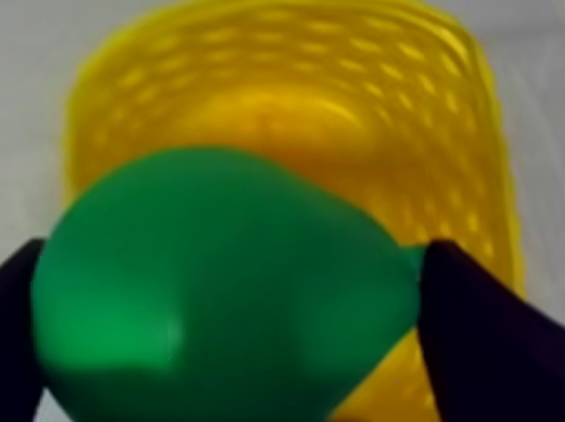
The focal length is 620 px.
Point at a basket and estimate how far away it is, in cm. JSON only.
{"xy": [445, 127], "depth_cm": 29.3}
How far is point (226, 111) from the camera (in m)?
0.34
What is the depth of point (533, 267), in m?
0.33
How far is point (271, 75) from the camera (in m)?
0.34
